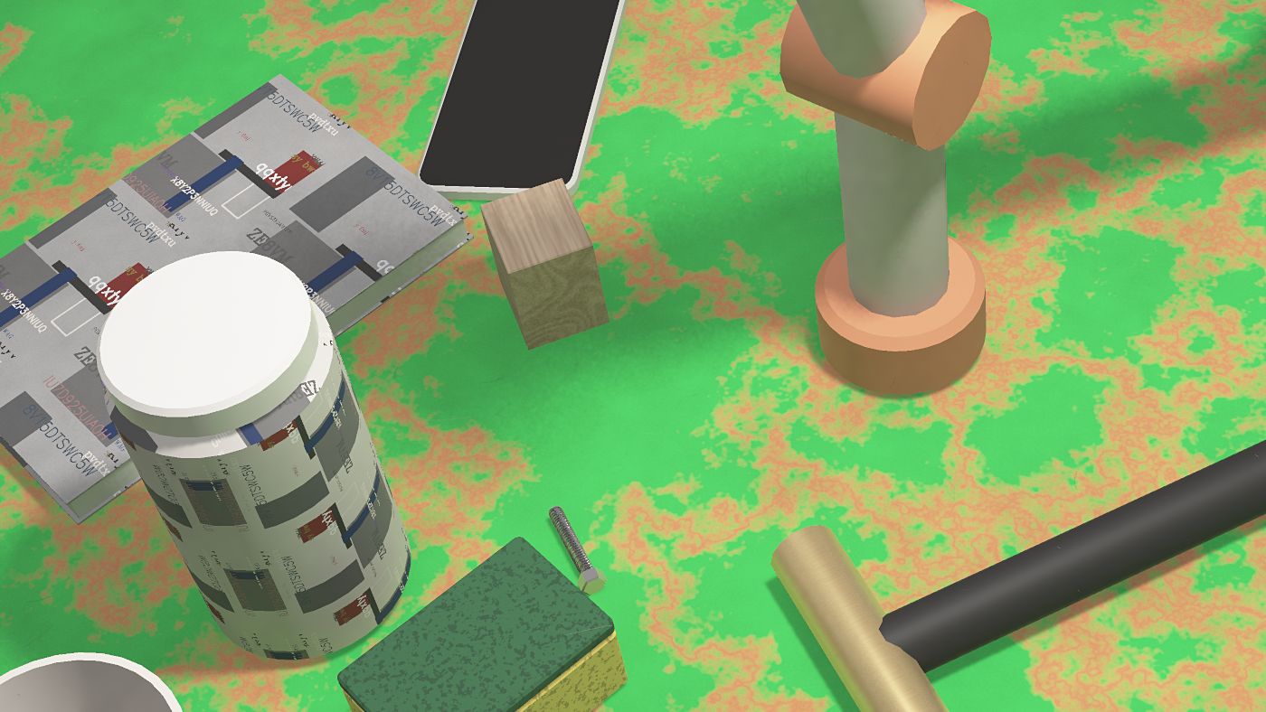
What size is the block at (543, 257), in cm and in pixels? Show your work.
Real size ≈ 6.4 cm
Edges: (522, 192), (570, 335)
Size in pixels = √((570 − 522)² + (335 − 192)²) = 151 px
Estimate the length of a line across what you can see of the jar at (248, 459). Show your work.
Real size ≈ 7.9 cm
Edges: (155, 506), (358, 405)
Size in pixels = √((358 − 155)² + (506 − 405)²) = 227 px
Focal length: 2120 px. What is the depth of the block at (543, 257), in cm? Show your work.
Distance = focal length × real size ÷ size in pixels = 2120 × 6.4 ÷ 151 = 89.9 cm
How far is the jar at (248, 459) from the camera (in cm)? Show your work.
Distance = focal length × real size ÷ size in pixels = 2120 × 7.9 ÷ 227 = 73.8 cm
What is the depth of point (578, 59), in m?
1.004
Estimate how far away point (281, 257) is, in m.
0.935
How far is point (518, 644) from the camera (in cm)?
75.4
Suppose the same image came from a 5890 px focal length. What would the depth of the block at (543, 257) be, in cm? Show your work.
Distance = focal length × real size ÷ size in pixels = 5890 × 6.4 ÷ 151 = 249.6 cm
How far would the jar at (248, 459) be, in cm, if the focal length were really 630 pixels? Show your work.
Distance = focal length × real size ÷ size in pixels = 630 × 7.9 ÷ 227 = 21.9 cm
